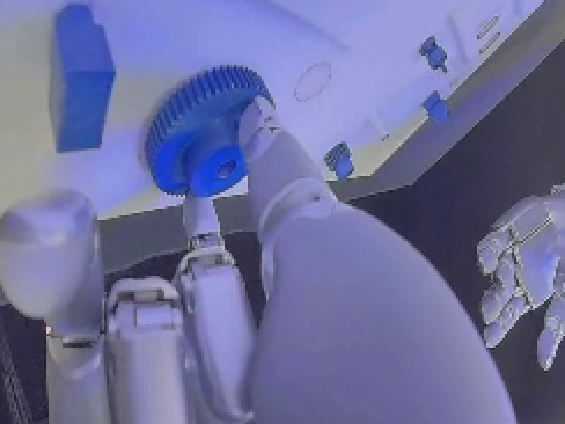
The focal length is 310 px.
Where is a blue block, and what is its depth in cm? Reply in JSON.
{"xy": [84, 70], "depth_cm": 5.4}
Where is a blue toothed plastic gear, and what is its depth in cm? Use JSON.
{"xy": [193, 147], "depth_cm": 11.7}
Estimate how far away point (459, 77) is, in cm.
29.1
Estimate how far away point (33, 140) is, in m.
0.081
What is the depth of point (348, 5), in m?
0.105
